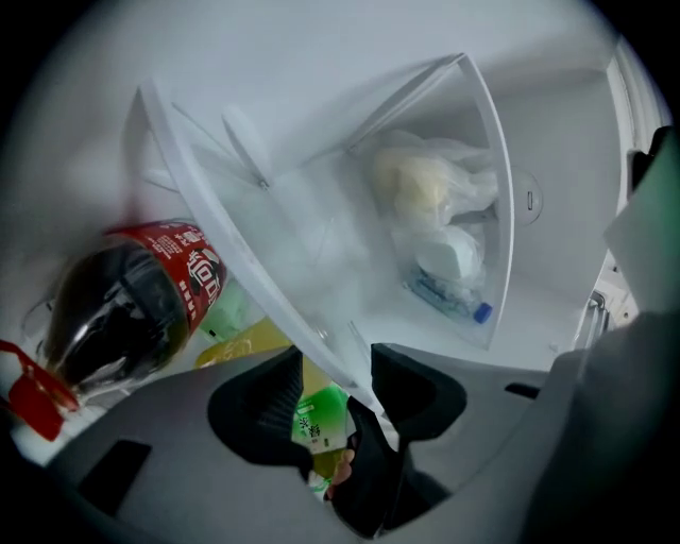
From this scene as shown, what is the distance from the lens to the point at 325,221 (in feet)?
1.084

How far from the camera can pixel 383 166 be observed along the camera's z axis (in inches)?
9.98

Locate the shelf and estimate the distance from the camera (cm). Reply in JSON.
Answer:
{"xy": [270, 266], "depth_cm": 31.9}

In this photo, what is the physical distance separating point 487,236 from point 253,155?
1.602ft

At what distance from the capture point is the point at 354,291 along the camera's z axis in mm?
412

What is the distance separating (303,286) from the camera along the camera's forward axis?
0.359 m

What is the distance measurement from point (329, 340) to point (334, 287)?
0.149 m

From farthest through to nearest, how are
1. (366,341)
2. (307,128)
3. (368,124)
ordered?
(366,341) > (368,124) > (307,128)

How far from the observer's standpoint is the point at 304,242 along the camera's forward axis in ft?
1.082

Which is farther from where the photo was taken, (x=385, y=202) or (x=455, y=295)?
(x=385, y=202)

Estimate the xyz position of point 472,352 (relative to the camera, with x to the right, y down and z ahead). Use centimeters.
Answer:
(24.9, 15.6, 23.3)

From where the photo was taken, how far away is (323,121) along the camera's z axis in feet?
0.455

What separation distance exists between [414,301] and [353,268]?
184 millimetres

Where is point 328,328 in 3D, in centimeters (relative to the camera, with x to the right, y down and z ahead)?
(-3.1, 16.1, 42.0)

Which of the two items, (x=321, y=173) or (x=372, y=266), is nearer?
(x=321, y=173)

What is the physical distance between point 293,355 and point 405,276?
39.8 cm

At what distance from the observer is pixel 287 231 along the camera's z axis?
0.310 m

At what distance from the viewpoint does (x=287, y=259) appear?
328 mm
